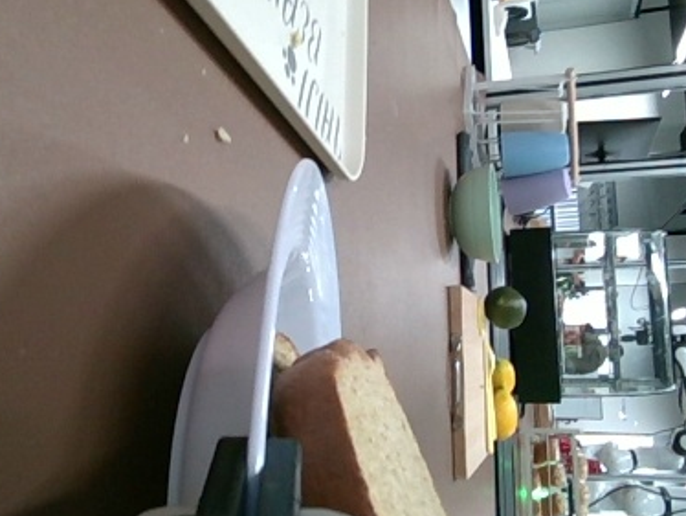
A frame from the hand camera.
The bread at (351,430) appears at a camera distance of 0.189 m.
When the point at (343,459) and the point at (437,353) are compared by camera distance, the farther is the point at (437,353).
By my estimate, the point at (52,335) is 0.180 m from the camera.
The bread at (351,430) and the point at (4,423) sit about 0.086 m from each other.
The picture puts the point at (463,59) at a depth of 1.208 m.
